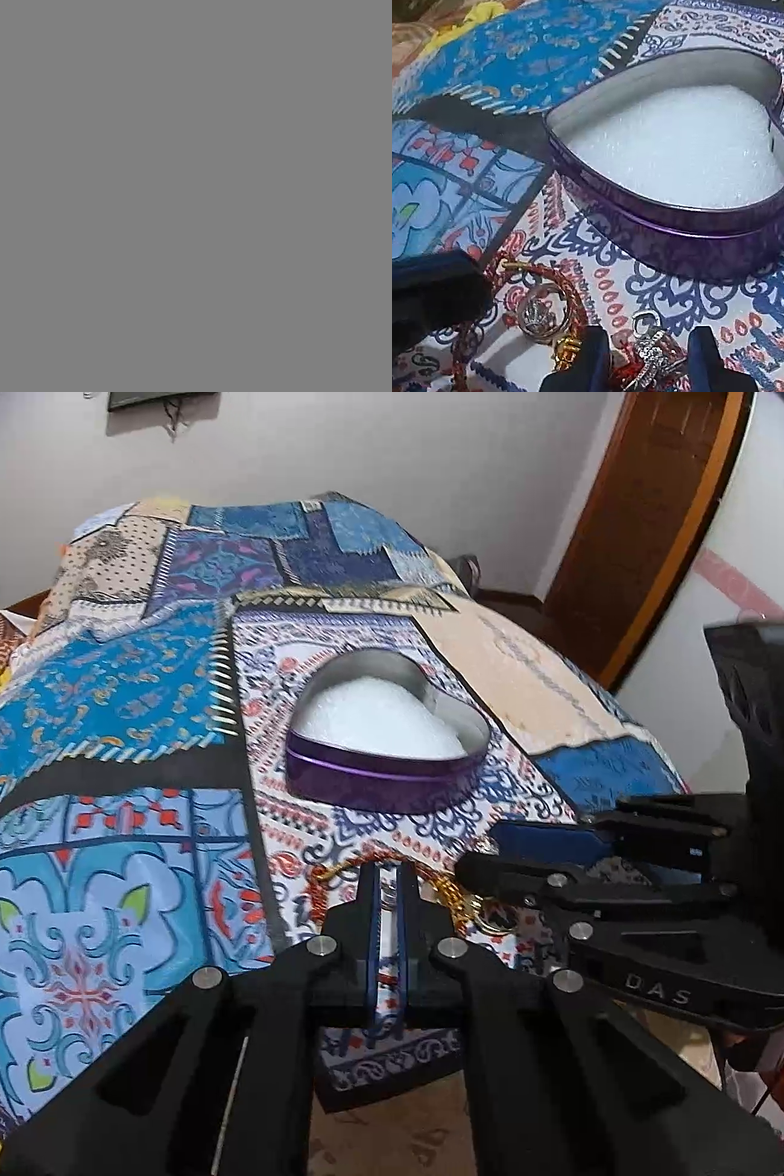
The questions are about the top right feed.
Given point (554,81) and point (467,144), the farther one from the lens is point (554,81).
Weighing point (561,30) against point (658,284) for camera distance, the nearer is point (658,284).
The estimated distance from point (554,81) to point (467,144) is 75 mm.
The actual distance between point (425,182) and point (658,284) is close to 141 mm.
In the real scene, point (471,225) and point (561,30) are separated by 193 mm, point to point.
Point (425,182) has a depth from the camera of 214 mm.
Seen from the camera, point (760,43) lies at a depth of 226 mm.
